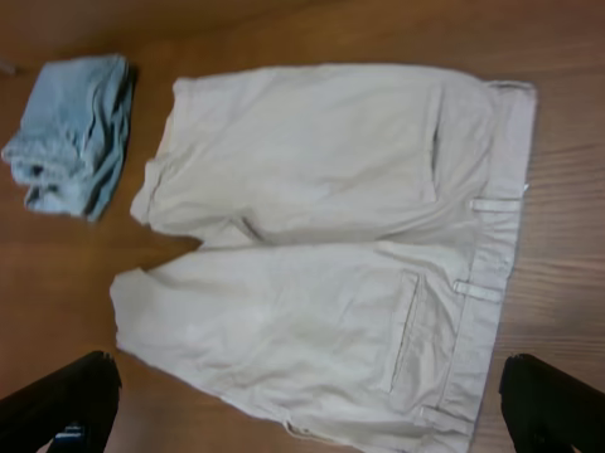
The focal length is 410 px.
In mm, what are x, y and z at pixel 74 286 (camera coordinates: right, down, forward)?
(-398, 105, 718)

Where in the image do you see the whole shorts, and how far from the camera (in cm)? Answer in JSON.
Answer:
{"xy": [325, 227], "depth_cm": 53.9}

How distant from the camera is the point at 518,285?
1.425 ft

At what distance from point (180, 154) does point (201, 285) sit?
0.23 m

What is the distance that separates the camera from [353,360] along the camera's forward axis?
46.9 cm

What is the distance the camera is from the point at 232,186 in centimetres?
61.2

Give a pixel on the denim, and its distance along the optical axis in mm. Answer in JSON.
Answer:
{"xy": [74, 131], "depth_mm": 729}

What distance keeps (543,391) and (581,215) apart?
0.42m

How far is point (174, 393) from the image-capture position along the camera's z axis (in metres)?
0.60

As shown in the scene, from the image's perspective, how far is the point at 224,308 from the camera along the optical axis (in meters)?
0.56

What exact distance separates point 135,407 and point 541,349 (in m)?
0.56

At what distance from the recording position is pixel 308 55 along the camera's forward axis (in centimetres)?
59.5

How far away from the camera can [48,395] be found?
0.07 meters

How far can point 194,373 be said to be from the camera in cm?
56.4

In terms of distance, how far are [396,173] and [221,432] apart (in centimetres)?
41.7

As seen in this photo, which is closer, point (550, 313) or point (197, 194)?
point (550, 313)

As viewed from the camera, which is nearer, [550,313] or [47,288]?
[550,313]

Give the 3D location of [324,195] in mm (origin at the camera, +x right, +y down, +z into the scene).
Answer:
(30, -41, 546)

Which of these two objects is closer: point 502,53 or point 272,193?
point 502,53
